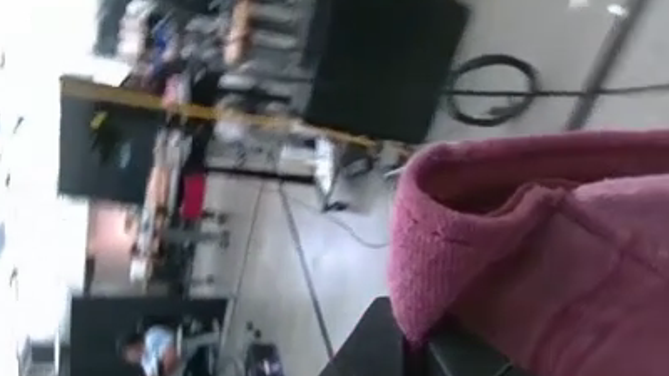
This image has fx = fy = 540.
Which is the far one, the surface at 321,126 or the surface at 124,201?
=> Looks like the surface at 124,201.
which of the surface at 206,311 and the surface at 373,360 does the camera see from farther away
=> The surface at 206,311 is further.
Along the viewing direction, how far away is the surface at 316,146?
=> It's 3.10 metres away.
